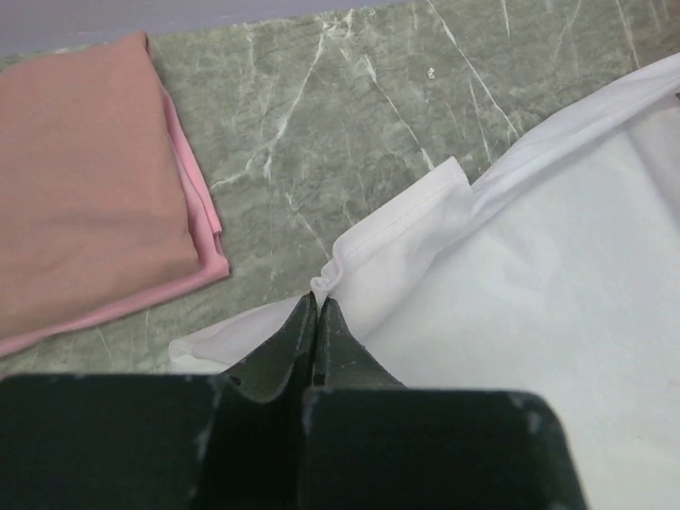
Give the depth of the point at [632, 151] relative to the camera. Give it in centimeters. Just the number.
40.8
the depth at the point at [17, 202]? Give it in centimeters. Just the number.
26.7
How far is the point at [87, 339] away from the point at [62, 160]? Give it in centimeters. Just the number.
12.5
